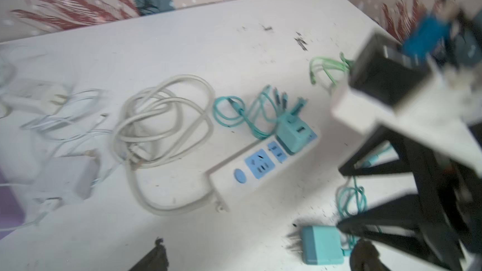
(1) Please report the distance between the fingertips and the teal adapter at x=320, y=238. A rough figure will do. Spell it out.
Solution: one hundred seventy millimetres
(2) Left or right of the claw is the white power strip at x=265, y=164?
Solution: right
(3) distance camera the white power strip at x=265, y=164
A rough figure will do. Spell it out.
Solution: two hundred seventy-one millimetres
